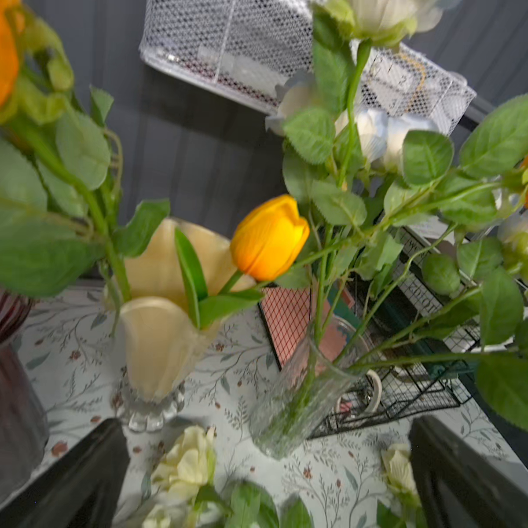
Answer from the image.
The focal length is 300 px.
### Which way should a virtual pan shift the view, left or right, so that the cream-yellow vase drifts toward the centre?
A: left
B: right
A: left

### If the camera had to face the cream-yellow vase squarely, which way would it rotate, left or right?
A: right
B: left
B: left

